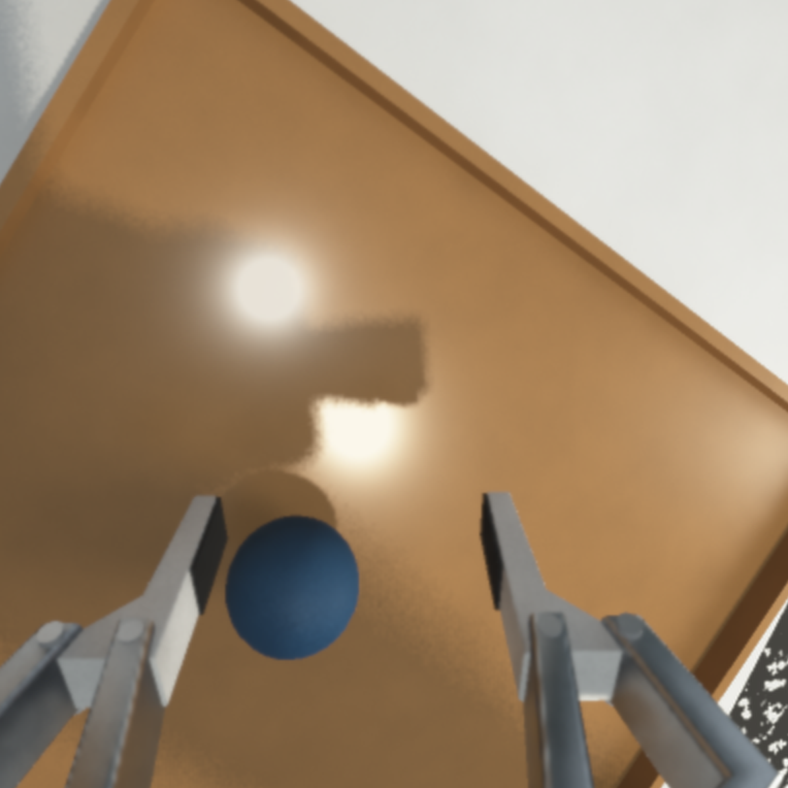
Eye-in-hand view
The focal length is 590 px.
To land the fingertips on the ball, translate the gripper 2 centimeters to the left, 2 centimeters down and 0 centimeters back.
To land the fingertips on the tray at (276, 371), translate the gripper 3 centimeters to the left, 2 centimeters up and 5 centimeters forward.
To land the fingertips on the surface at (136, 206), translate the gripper 6 centimeters to the left, 7 centimeters up and 5 centimeters forward.
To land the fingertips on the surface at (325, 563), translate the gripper 1 centimeter to the left, 2 centimeters down and 1 centimeter forward.
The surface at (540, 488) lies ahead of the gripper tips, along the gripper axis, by 5 centimeters.
